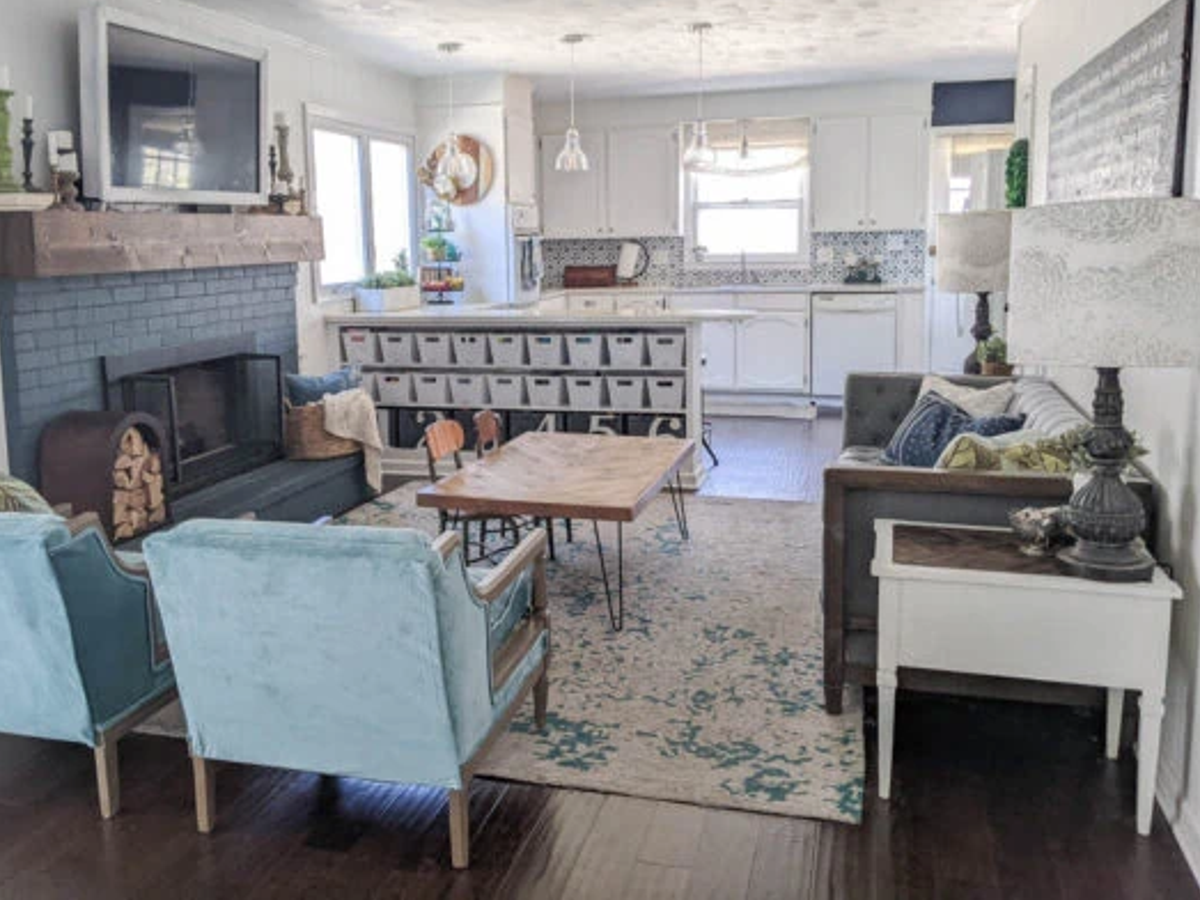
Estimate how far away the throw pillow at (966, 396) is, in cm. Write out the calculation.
Opposite edges: (918, 393), (1012, 400)
True span: about 36.8 cm
Span in the image = sqrt((1012 - 918)^2 + (400 - 393)^2) = 94 px
Focal length: about 1140 px
Distance = focal length * true span / span in the image = 1140 * 36.8 / 94 = 446.3 cm
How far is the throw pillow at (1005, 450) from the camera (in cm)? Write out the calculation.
Opposite edges: (940, 456), (1073, 456)
True span: about 37.9 cm
Span in the image = 1073 - 940 = 133 px
Distance = focal length * true span / span in the image = 1140 * 37.9 / 133 = 324.9 cm
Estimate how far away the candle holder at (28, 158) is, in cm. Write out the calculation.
Opposite edges: (26, 117), (30, 190)
True span: about 28.0 cm
Span in the image = sqrt((30 - 26)^2 + (190 - 117)^2) = 73 px
Distance = focal length * true span / span in the image = 1140 * 28.0 / 73 = 437.3 cm
